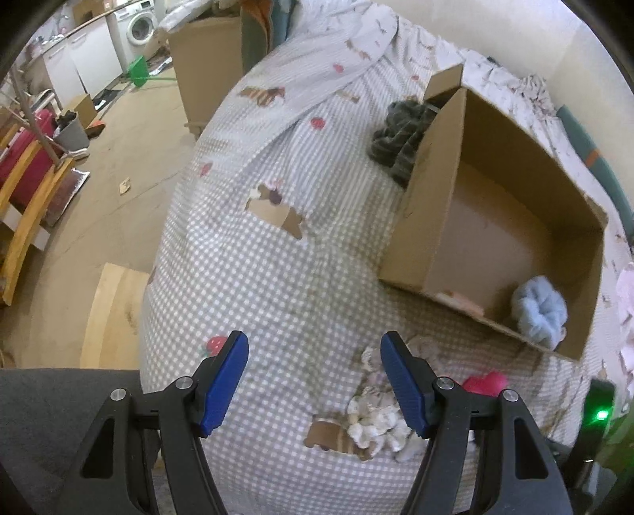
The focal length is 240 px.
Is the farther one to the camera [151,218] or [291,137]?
[151,218]

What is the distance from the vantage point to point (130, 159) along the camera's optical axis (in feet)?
2.729

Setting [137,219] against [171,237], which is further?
[137,219]

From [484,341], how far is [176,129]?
4.372 feet

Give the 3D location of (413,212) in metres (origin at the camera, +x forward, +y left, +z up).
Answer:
(0.192, -0.085, 0.049)

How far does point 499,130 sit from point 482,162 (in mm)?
67

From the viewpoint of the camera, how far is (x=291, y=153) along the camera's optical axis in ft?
0.837

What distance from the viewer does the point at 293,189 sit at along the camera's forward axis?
236 millimetres

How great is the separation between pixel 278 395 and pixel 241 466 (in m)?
0.071

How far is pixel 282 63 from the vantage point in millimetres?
309

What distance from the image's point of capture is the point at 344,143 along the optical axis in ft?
0.931

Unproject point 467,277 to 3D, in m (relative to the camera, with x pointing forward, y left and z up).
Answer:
(0.231, -0.169, -0.009)

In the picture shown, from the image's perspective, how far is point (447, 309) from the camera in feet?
0.687

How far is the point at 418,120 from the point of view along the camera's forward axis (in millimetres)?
245

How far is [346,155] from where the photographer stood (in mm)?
277

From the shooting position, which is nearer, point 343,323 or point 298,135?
point 343,323

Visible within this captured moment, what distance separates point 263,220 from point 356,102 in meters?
0.277
